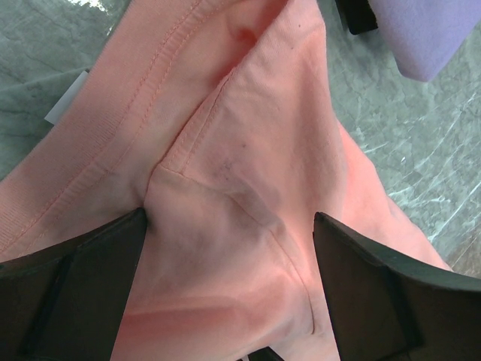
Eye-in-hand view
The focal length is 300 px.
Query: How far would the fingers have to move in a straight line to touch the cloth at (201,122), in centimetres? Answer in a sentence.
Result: The distance from the fingertips to the cloth at (201,122) is 4.9 cm.
